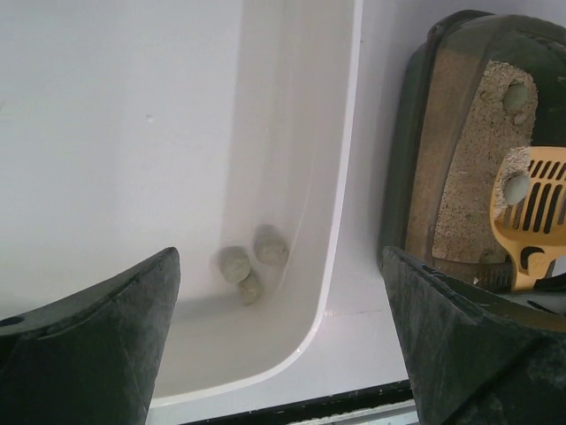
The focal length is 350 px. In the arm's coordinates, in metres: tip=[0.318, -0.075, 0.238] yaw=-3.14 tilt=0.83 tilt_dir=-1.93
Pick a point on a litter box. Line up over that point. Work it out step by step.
Litter box: at (476, 37)
Spot straight below the gripper: (206, 208)
Error right in the picture ≈ 0.250 m
Error up in the picture ≈ 0.167 m
Picture right, in the arm's axes = (cos(yaw), sin(yaw)) = (cos(-3.14), sin(-3.14)) = (-1.000, -0.002)
Picture up, in the arm's axes = (-sin(yaw), cos(yaw)) = (0.002, -1.000)
Move = error right × picture right + error up × picture up = 0.250 × (-1.000, -0.002) + 0.167 × (0.002, -1.000) = (-0.250, -0.168) m
Goal = tip + move = (0.318, -0.075) + (-0.250, -0.168) = (0.068, -0.243) m
Distance to move = √((-0.250)² + (-0.168)²) = 0.301 m
Already lined up (within 0.02 m)? 0.301 ≥ 0.02, so no
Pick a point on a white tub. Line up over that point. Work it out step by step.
White tub: at (181, 124)
Spot straight below the gripper: (206, 208)
Error right in the picture ≈ -0.022 m
Error up in the picture ≈ 0.084 m
Picture right, in the arm's axes = (cos(yaw), sin(yaw)) = (cos(-3.14), sin(-3.14)) = (-1.000, -0.002)
Picture up, in the arm's axes = (-sin(yaw), cos(yaw)) = (0.002, -1.000)
Move = error right × picture right + error up × picture up = -0.022 × (-1.000, -0.002) + 0.084 × (0.002, -1.000) = (0.022, -0.084) m
Goal = tip + move = (0.318, -0.075) + (0.022, -0.084) = (0.340, -0.159) m
Distance to move = √(0.022² + (-0.084)²) = 0.087 m
Already lined up (within 0.02 m)? 0.087 ≥ 0.02, so no
